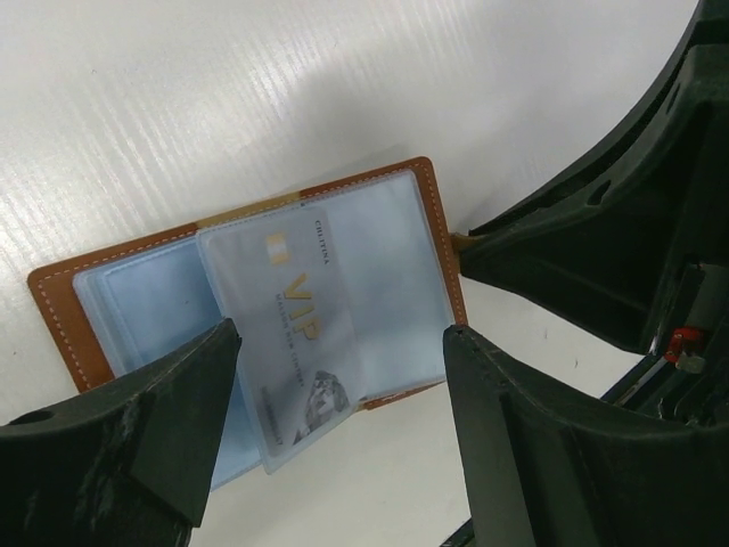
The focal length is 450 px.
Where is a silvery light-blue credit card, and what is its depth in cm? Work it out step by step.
Location: (275, 274)
Endpoints: (259, 218), (322, 433)
Apparent span = sqrt((322 - 259)**2 + (433 - 218)**2) = 224 px
Actual span ~ 8.9 cm
Depth = focal length * actual span / apparent span = 450 * 8.9 / 224 = 17.9 cm
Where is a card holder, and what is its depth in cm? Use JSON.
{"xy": [120, 304], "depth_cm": 15.6}
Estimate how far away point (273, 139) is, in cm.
18.1
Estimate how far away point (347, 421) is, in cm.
21.2
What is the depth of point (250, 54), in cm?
17.3
